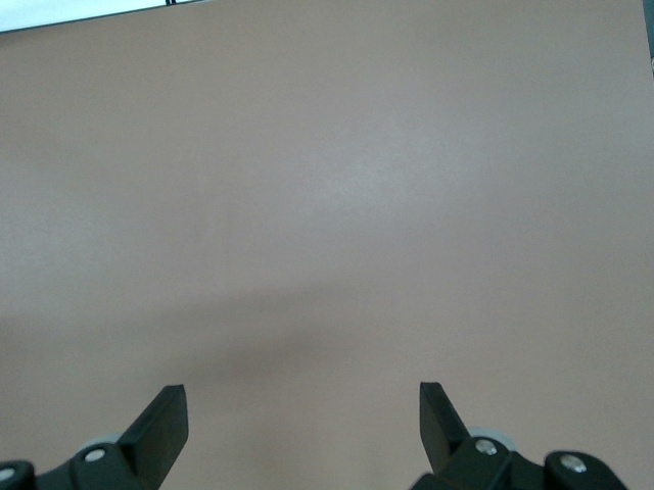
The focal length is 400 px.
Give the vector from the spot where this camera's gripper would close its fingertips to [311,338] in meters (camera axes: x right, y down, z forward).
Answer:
(-0.020, 0.093, 0.495)

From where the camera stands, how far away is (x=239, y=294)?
655 millimetres

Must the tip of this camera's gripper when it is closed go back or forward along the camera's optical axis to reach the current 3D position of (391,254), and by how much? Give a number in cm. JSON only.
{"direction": "forward", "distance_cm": 48.7}

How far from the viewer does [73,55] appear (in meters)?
0.635

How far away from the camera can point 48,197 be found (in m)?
0.645

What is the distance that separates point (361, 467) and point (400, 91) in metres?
0.631

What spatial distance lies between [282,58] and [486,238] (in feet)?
1.451

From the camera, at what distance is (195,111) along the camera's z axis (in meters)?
0.638

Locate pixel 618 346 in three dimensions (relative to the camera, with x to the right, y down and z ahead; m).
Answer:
(0.486, 0.168, 0.659)

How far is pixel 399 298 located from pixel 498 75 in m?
0.397

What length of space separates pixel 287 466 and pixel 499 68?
0.749 meters

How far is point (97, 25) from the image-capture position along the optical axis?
2.074 feet

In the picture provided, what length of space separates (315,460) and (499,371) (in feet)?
1.138

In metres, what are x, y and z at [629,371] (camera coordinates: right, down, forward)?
(0.507, 0.210, 0.661)

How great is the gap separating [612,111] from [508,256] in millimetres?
289

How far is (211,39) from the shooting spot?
24.89 inches

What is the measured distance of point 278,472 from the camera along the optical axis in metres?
0.672

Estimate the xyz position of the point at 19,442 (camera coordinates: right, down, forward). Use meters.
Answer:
(-0.529, 0.335, 0.671)

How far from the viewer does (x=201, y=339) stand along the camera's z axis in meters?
0.659

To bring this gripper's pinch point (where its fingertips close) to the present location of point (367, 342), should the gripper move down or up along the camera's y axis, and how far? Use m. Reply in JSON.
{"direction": "down", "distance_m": 0.100}

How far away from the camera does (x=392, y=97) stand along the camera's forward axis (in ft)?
2.088

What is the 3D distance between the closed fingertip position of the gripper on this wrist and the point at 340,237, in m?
0.492
